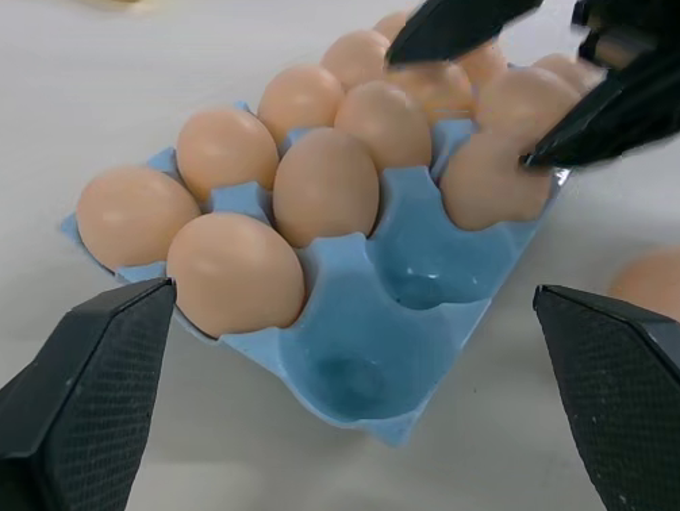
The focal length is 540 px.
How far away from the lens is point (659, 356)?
2.72 inches

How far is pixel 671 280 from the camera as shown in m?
0.175

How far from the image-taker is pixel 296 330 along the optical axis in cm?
15.4

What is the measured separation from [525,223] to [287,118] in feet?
0.344

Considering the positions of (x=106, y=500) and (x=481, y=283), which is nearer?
(x=106, y=500)

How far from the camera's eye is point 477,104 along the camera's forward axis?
0.765 ft

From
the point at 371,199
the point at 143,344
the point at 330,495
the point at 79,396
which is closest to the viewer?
the point at 79,396

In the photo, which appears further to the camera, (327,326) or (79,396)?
(327,326)

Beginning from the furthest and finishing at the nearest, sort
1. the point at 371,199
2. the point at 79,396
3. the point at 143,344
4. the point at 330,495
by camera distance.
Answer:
the point at 371,199, the point at 330,495, the point at 143,344, the point at 79,396

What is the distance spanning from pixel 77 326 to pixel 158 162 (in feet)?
0.481

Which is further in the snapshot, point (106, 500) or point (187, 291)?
point (187, 291)

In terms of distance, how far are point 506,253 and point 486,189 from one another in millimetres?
26

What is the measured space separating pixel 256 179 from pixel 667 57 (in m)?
0.135

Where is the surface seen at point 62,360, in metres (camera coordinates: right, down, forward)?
(-0.034, 0.013, 0.064)

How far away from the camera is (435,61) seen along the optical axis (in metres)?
0.221

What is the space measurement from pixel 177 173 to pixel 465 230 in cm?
11.2

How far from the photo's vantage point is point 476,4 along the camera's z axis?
0.694ft

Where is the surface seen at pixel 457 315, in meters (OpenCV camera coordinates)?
(0.034, 0.017, 0.155)

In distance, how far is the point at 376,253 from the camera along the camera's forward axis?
18.2cm

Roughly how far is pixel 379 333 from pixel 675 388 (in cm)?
10.6

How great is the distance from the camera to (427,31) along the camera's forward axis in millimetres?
211

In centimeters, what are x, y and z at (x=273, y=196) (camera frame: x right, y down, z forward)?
(-2.4, -2.2, 19.6)

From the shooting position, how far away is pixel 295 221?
0.187 m
